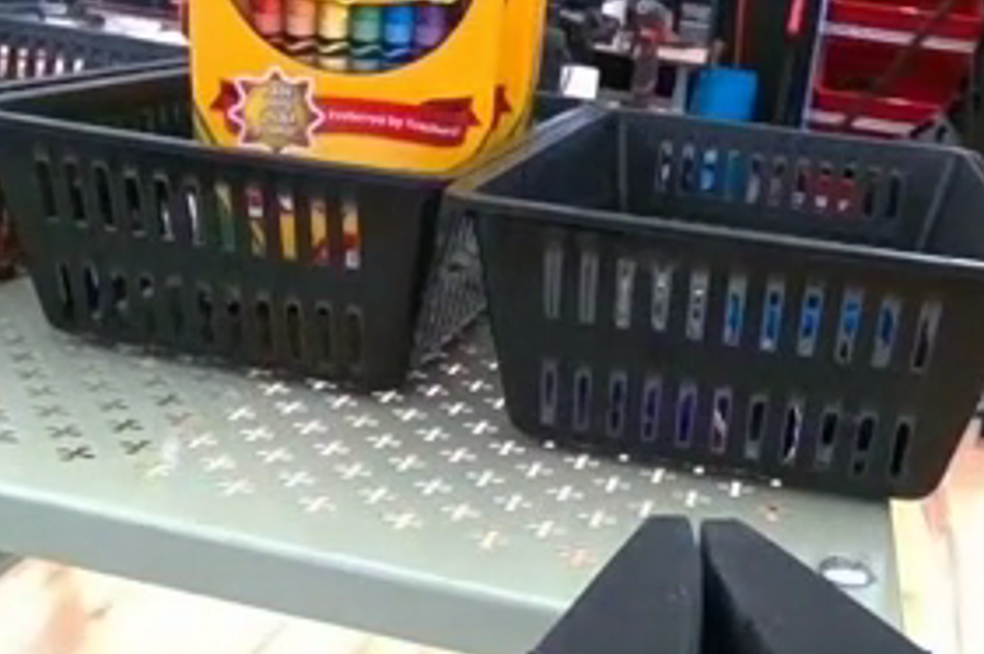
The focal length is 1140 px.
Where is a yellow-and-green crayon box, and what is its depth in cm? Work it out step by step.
Pixel: (365, 22)
Opposite edges: (191, 27), (536, 60)
Size in the image = √((536 − 191)² + (60 − 27)²) = 347 px
Real size ≈ 8.8 cm
Distance = focal length × real size ÷ size in the image = 1140 × 8.8 ÷ 347 = 28.9 cm
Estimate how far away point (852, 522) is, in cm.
21.8
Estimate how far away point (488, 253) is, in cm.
21.2
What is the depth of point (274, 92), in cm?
27.1
